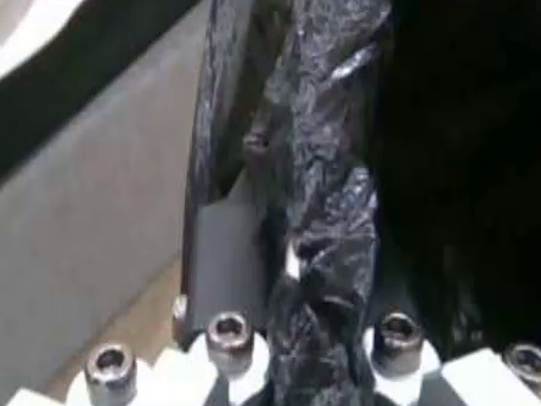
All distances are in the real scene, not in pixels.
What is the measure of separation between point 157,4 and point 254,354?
43.4 cm

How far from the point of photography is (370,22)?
0.101m

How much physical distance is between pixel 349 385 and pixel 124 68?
428 mm

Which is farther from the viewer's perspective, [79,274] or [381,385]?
[79,274]

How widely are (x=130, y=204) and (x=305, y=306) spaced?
0.459 m

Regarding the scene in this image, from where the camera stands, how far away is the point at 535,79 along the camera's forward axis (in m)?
0.210

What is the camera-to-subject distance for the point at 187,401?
3.31 inches

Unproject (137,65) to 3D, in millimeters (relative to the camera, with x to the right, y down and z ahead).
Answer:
(-113, -88, 500)

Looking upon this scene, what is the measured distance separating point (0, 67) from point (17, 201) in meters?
0.115

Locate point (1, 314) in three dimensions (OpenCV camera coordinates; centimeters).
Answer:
(-21.1, 6.6, 45.6)

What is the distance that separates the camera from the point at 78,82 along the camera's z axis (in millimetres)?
446

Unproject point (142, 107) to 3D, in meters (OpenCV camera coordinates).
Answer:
(-0.111, -0.062, 0.512)

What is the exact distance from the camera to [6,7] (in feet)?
1.071

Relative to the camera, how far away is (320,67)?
0.099 meters

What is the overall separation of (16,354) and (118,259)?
109mm

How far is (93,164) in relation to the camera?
0.485 meters

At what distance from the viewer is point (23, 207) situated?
439mm

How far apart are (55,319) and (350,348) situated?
1.504 ft

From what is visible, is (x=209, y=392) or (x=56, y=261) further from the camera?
(x=56, y=261)

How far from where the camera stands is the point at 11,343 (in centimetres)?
47.5

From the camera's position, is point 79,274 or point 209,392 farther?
point 79,274
